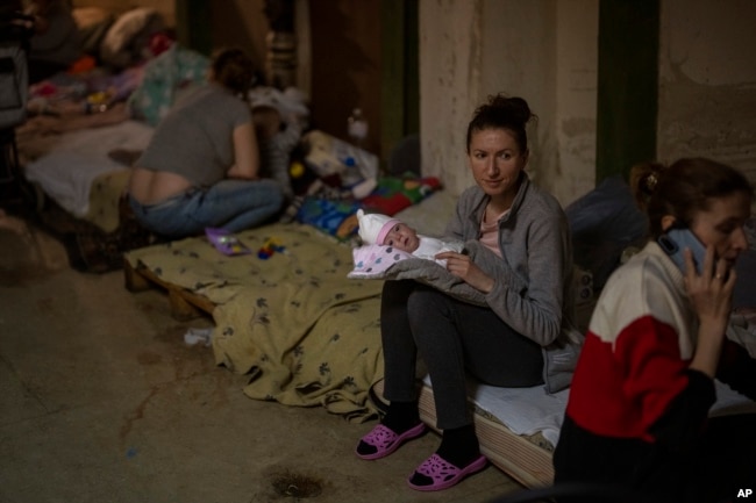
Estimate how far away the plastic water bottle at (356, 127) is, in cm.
681.2
